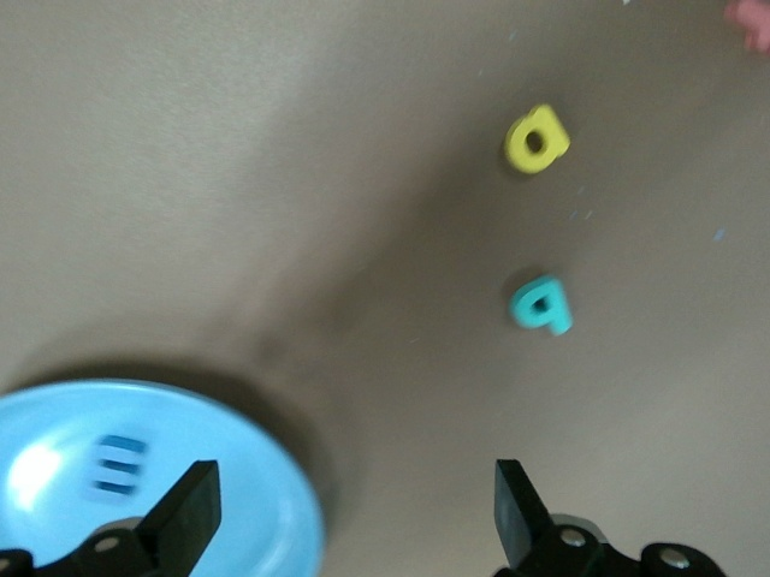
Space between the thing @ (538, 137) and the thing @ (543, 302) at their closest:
5.3 centimetres
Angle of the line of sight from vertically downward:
20 deg
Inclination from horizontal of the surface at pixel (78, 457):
2 deg
